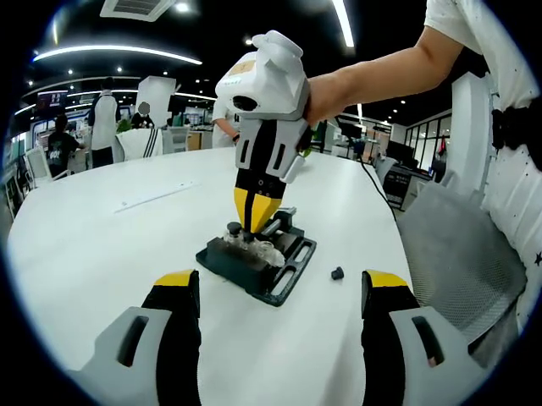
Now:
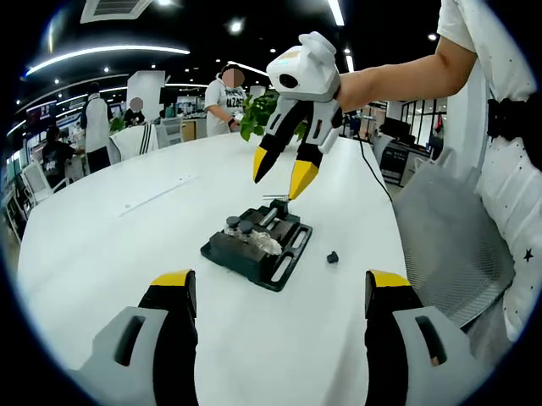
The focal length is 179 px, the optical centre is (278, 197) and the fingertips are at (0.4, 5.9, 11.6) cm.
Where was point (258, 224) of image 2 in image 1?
[260, 234]
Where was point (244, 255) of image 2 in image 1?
[243, 264]
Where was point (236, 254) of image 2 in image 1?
[235, 262]
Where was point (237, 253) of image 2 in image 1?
[236, 261]
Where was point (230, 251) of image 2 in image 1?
[228, 259]
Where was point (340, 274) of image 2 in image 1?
[344, 290]
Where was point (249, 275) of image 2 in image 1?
[247, 286]
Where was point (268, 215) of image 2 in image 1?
[270, 226]
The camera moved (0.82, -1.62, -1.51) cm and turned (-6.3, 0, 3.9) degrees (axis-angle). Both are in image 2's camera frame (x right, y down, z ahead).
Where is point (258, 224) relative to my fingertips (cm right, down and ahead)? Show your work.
Match in image 1: (260, 234)
Lens distortion: small
Corrected for the turn = (260, 234) rotated by (6.3, 0, -3.9) degrees = (262, 215)
Parallax in y = 215 - 224 = -9 px, too small to triangulate
Estimated depth ≈ 28.4 cm
Right of the camera = (x - centre x) × depth / focal length = (258 - 278) × 28.4 / 179 = -3.2 cm
Down from the camera = (y - centre y) × depth / focal length = (224 - 197) × 28.4 / 179 = 4.3 cm
From the fingertips = (right, down, depth) - fingertips = (-3.2, 4.3, 28.4) - (0.4, 5.9, 11.6) = (-3.6, -1.6, 16.8) cm
Between the fingers? no
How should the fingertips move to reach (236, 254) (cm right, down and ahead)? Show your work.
Match in image 1: (235, 262)
Lens distortion: too large to triangulate
Estimated depth ≈ 21.8 cm
Right of the camera ≈ -5.3 cm
Down from the camera ≈ 7.3 cm
From the fingertips = (right, down, depth) - fingertips = (-5.3, 7.3, 21.8) - (0.4, 5.9, 11.6) = (-5.7, 1.4, 10.2) cm
Between the fingers? no
